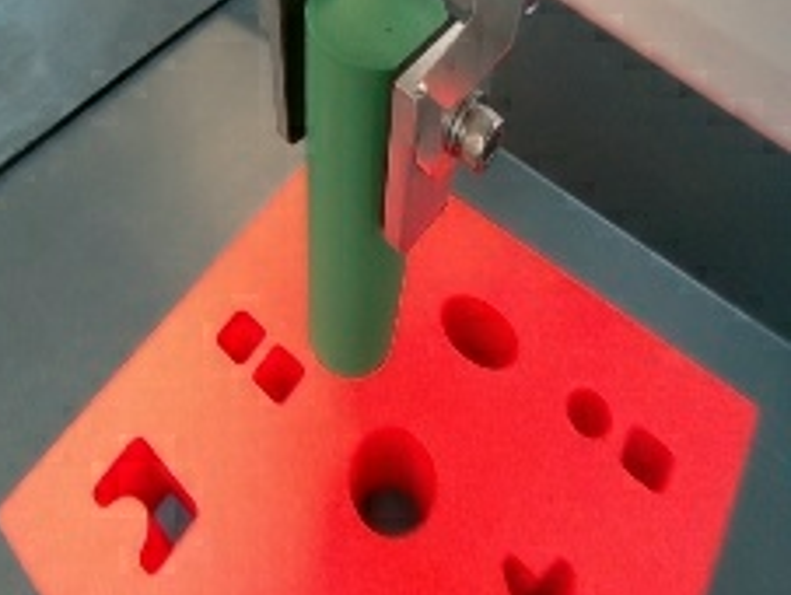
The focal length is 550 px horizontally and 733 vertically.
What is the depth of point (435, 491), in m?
0.22
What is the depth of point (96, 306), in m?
0.33
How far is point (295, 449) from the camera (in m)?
0.23
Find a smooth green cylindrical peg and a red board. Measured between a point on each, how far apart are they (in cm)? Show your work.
Smooth green cylindrical peg: pixel (362, 22), depth ≈ 12.5 cm
Red board: pixel (526, 505), depth ≈ 21.5 cm
Difference in the image plane ≈ 13.3 cm
Depth difference = 21.5 − 12.5 = 9.0 cm
Straight-line distance = √(difference in the image plane² + depth difference²) = √(13.3² + 9.0²) = 16.1 cm
